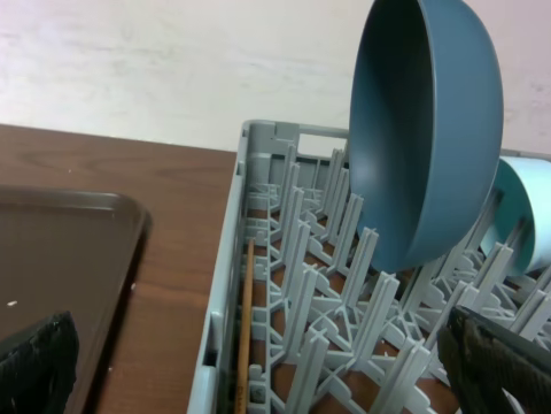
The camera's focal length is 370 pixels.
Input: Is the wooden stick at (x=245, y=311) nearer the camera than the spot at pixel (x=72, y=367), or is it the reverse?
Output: In this photo, of the wooden stick at (x=245, y=311) and the spot at pixel (x=72, y=367), the one closer to the camera is the spot at pixel (x=72, y=367).
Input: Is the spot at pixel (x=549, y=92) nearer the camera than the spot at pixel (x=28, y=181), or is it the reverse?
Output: In this photo, of the spot at pixel (x=549, y=92) and the spot at pixel (x=28, y=181), the one closer to the camera is the spot at pixel (x=28, y=181).
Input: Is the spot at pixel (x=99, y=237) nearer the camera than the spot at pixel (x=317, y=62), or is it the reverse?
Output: In this photo, of the spot at pixel (x=99, y=237) and the spot at pixel (x=317, y=62), the one closer to the camera is the spot at pixel (x=99, y=237).
